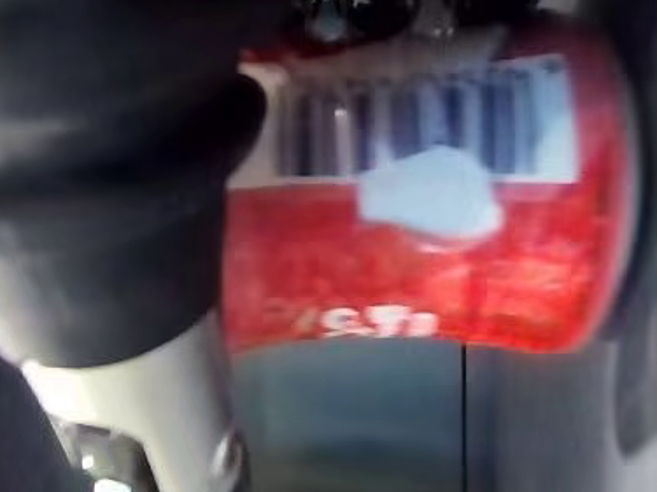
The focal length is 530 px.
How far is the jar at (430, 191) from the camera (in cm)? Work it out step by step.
True size ≈ 5.2 cm
Endpoints: (429, 36), (431, 337)
Size in pixels = √((431 - 429)² + (337 - 36)²) = 301 px
Distance = focal length × true size / size in pixels = 530 × 5.2 / 301 = 9.2 cm
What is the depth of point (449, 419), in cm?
34.1
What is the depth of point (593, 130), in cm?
8.3
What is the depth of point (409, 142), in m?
0.09
